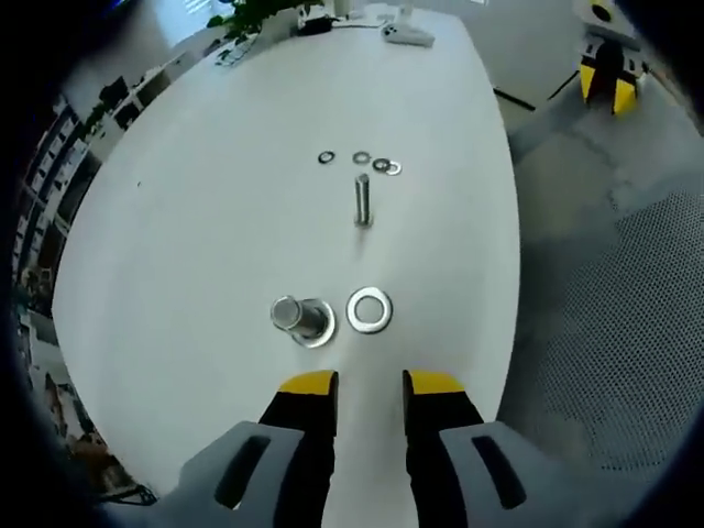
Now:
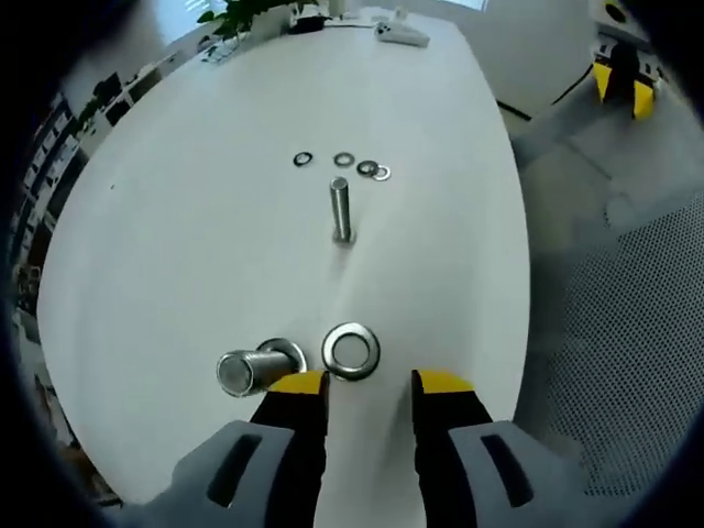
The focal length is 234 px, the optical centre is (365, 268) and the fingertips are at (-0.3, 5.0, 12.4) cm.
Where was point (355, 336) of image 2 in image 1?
[372, 297]
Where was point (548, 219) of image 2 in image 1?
[541, 207]
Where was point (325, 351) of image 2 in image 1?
[348, 310]
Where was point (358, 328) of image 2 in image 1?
[374, 291]
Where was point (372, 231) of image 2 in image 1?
[386, 216]
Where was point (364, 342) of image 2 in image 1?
[380, 303]
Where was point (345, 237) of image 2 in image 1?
[365, 220]
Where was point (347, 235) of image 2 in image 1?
[366, 219]
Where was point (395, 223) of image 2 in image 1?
[405, 210]
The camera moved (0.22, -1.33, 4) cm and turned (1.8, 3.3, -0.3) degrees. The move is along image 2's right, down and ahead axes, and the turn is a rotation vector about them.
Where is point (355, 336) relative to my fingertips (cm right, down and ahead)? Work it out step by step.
In image 1: (372, 297)
Lens distortion: small
Without the rotation = (372, 297) rotated by (-1.8, -3.3, 0.3) degrees = (358, 304)
Disparity in y = 304 - 336 = -32 px
Pixels from centre = 304 - 268 = 36 px
Depth = (focal length * move down - pixels from centre * move ahead) / disparity = (234 * (-1.33) - 36 * 4) / (-32) = (-311.22 - 144) / (-32) = -455.22 / (-32) = 14.2 cm
Right of the camera = (x - centre x) * depth / focal length = (355 - 365) * 14.2 / 234 = -0.6 cm
Down from the camera = (y - centre y) * depth / focal length = (336 - 268) * 14.2 / 234 = 4.1 cm
Offset = (right, down, depth) - fingertips = (-0.6, 4.1, 14.2) - (-0.3, 5.0, 12.4) = (-0.3, -0.9, 1.8) cm
Would closing now pinch that exact spot? no
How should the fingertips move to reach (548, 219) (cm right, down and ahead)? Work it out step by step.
In image 1: (541, 207)
Lens distortion: large, but it has little effect on this depth
Without the rotation = (541, 207) rotated by (-1.8, -3.3, 0.3) degrees = (520, 218)
Disparity in x = 520 - 548 = -28 px
Pixels from centre = 520 - 365 = 155 px
Depth = (focal length * move right - pixels from centre * move ahead) / disparity = (234 * 0.22 - 155 * 4) / (-28) = (51.48 - 620) / (-28) = -568.52 / (-28) = 20.3 cm
Right of the camera ~ 21.0 cm
Down from the camera ~ -5.6 cm
Offset = (right, down, depth) - fingertips = (21.0, -5.6, 20.3) - (-0.3, 5.0, 12.4) = (21.3, -10.6, 7.9) cm
Would closing now pinch that exact spot? no
